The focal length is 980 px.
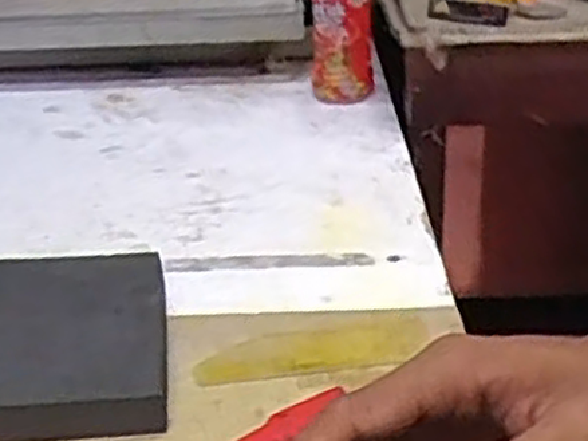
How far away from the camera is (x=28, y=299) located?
0.540 metres

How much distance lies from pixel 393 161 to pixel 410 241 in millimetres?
136

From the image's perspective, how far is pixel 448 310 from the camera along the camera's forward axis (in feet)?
1.795

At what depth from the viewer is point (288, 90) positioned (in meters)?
0.975

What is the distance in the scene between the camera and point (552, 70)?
78.5 centimetres

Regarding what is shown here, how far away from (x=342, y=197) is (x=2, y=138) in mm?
361

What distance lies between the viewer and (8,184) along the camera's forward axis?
2.553 ft

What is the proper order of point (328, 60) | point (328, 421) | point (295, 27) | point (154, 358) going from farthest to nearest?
1. point (295, 27)
2. point (328, 60)
3. point (154, 358)
4. point (328, 421)

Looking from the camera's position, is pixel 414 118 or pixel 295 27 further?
pixel 295 27

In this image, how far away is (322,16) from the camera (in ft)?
2.892

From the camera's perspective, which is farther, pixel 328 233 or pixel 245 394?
pixel 328 233

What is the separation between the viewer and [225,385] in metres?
0.486

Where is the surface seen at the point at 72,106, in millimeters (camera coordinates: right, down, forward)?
(-220, -113, 975)

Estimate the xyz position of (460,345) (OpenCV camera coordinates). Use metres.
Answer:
(0.053, 0.040, 0.315)

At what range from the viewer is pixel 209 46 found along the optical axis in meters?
1.019

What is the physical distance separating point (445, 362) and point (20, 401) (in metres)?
0.223

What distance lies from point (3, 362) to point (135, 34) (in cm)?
61.4

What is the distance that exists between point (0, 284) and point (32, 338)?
0.247ft

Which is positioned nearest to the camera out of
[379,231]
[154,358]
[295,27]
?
[154,358]

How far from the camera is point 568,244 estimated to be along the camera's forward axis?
53.71 inches

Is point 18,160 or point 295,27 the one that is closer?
point 18,160

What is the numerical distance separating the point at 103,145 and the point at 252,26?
23.6 centimetres

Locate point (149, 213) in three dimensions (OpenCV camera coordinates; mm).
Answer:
(-104, -5, 701)
